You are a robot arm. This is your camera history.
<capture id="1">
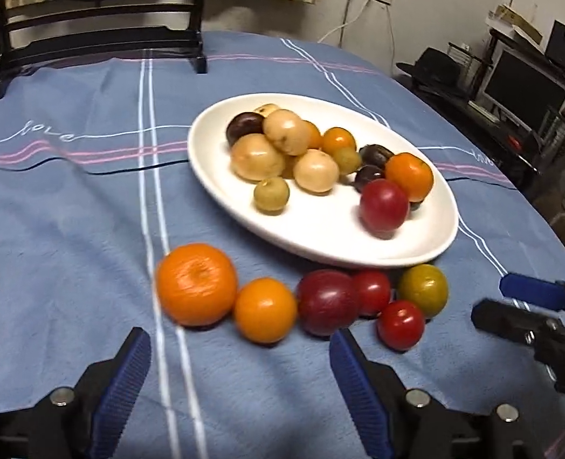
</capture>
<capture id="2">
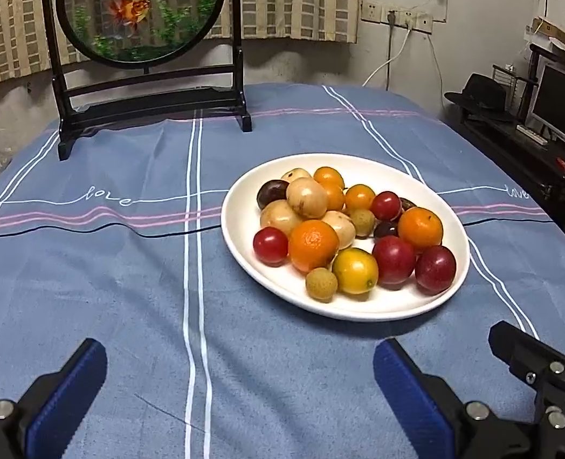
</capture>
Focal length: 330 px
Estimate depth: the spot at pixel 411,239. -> 286 millimeters
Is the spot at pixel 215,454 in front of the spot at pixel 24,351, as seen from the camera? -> Yes
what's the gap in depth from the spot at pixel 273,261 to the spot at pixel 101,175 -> 136 millimeters
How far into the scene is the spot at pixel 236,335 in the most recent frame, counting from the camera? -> 247 millimeters
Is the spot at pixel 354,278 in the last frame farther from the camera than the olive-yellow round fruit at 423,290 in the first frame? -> Yes
